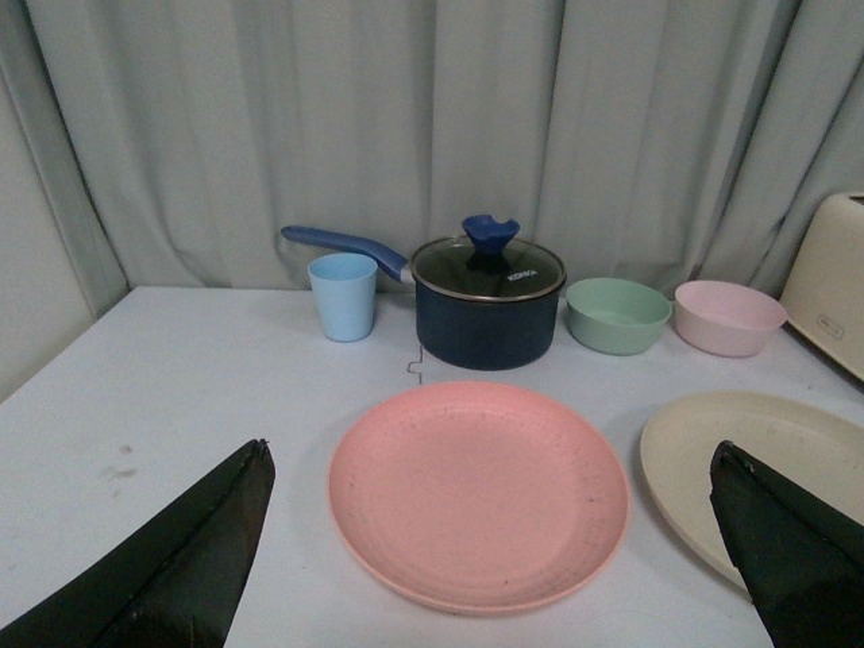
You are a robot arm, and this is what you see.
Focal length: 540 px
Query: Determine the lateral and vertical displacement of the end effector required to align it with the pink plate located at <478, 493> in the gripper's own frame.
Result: 2.9 centimetres to the right, then 25.6 centimetres down
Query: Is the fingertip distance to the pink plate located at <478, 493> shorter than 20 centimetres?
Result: No
